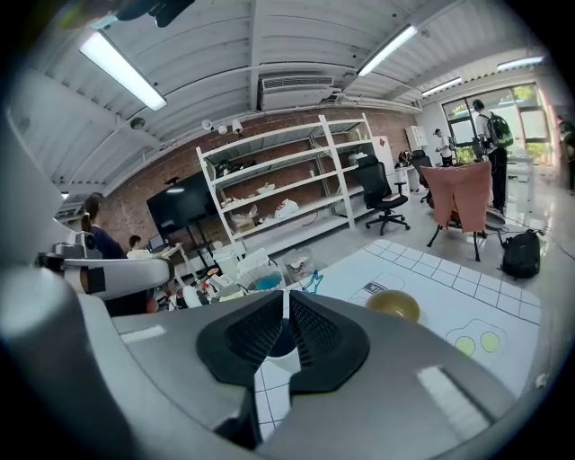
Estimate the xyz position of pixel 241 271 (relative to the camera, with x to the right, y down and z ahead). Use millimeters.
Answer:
(-452, 441, 1245)

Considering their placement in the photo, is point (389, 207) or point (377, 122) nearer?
point (389, 207)

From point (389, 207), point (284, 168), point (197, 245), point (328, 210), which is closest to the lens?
point (389, 207)

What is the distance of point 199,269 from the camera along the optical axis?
2418 millimetres

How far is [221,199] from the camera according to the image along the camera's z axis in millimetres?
2300

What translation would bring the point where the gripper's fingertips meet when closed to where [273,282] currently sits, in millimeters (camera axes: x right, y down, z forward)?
(-93, 343, 806)

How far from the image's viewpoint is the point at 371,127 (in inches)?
106.85

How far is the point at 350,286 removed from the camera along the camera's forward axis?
1.282 feet

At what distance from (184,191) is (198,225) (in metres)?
0.590

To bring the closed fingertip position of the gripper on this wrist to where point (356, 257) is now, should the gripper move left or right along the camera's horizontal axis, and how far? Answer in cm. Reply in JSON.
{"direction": "right", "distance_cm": 28.4}

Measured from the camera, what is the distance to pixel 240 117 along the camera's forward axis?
2.001 m

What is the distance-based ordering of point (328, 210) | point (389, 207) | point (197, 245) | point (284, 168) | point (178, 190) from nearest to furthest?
1. point (389, 207)
2. point (178, 190)
3. point (197, 245)
4. point (284, 168)
5. point (328, 210)

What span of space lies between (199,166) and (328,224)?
8.578ft

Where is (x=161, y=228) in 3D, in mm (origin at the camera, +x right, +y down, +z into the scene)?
(-2131, 37, 1798)

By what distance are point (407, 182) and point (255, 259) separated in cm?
376.6

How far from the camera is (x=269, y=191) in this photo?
1935 millimetres

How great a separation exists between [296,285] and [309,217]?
2308 millimetres

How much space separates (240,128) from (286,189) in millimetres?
1159

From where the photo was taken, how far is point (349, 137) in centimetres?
262.3

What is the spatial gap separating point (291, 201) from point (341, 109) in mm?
2718

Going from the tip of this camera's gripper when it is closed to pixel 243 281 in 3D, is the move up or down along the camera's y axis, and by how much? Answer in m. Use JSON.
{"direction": "down", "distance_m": 0.463}

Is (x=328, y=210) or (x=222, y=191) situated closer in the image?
(x=222, y=191)

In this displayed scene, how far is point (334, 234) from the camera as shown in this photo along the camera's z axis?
2325 mm

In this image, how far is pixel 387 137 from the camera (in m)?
2.856

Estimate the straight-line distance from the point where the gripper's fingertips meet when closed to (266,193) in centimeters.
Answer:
190.2

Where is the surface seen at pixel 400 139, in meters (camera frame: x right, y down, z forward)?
(3.381, -2.610, 2.953)

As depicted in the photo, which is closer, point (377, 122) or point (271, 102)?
point (271, 102)
